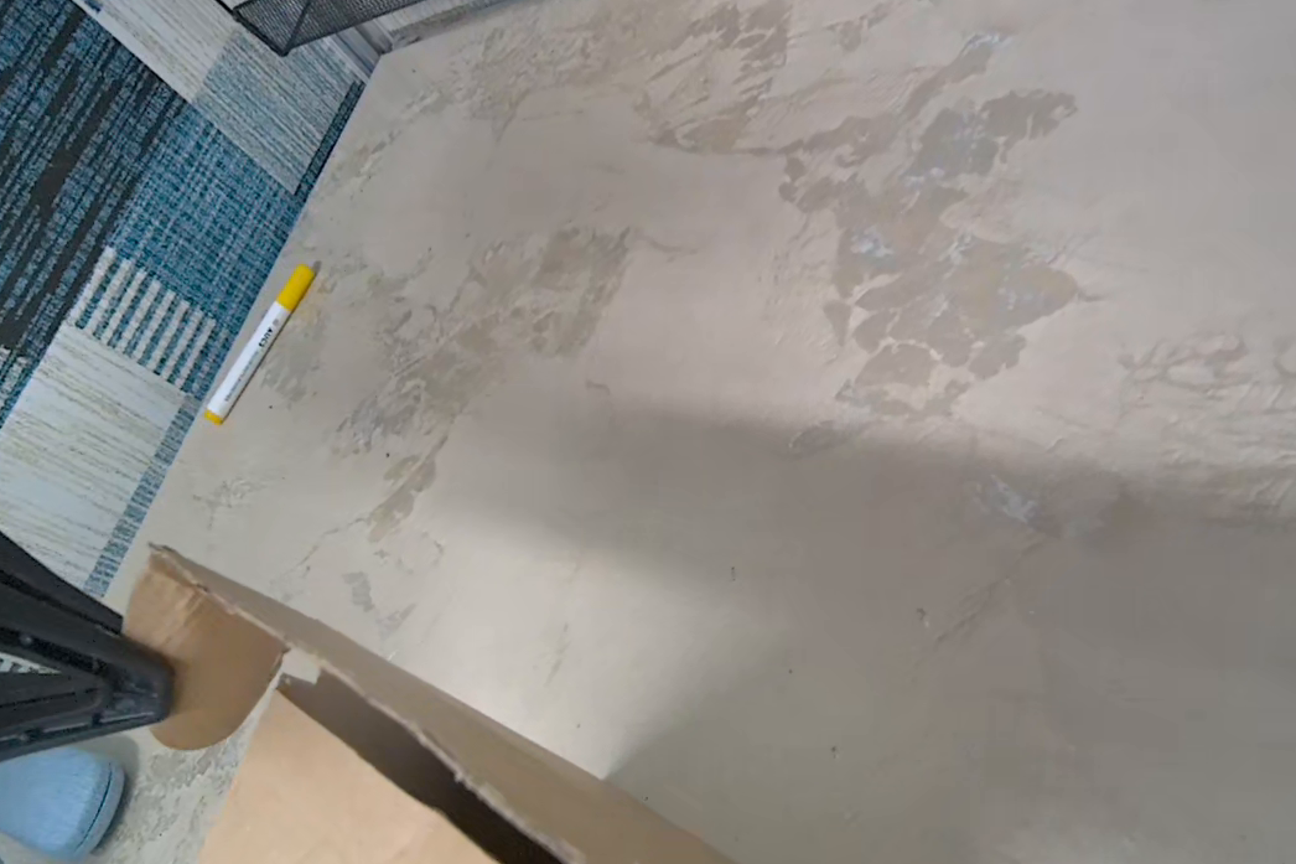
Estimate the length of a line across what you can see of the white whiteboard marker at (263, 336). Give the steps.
Physical span ~ 14.2 cm
Opposite edges: (210, 420), (309, 265)
Span in the image = sqrt((309 - 210)**2 + (420 - 265)**2) = 184 px
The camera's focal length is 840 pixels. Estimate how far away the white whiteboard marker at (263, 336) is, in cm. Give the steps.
Depth = focal length * physical span / span in the image = 840 * 14.2 / 184 = 64.8 cm
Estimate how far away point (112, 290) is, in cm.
72.0
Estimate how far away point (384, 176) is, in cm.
68.5
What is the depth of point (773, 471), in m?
0.35
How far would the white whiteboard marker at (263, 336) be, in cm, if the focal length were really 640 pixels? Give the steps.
Depth = focal length * physical span / span in the image = 640 * 14.2 / 184 = 49.4 cm
